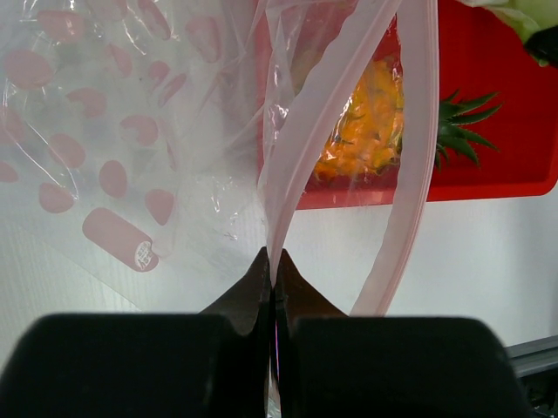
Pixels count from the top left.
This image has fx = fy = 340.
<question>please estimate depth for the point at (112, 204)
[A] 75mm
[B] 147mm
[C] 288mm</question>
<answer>[C]</answer>
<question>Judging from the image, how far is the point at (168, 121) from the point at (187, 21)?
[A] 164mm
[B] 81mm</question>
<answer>[B]</answer>
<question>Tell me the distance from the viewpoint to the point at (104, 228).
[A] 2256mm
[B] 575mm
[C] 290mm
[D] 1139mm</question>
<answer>[C]</answer>
